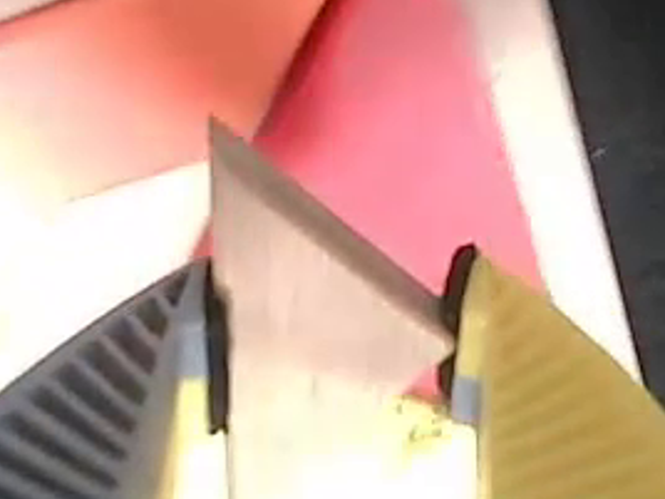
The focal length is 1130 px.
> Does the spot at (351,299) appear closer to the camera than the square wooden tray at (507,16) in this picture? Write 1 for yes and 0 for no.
1
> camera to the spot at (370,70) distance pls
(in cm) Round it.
It's about 14 centimeters away.
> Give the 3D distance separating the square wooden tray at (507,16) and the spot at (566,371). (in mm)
Roughly 52 millimeters in a straight line.
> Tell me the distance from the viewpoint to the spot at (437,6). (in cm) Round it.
14 centimeters, roughly.
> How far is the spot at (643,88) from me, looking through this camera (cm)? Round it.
It's roughly 16 centimeters from the lens.
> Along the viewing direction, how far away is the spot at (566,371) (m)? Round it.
About 0.11 meters from the camera.
